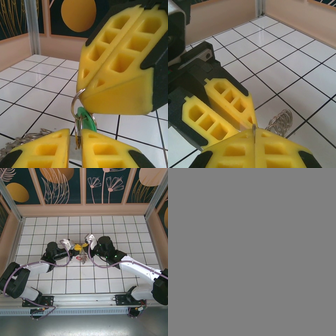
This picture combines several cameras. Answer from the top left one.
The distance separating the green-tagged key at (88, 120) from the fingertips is 0.5 in.
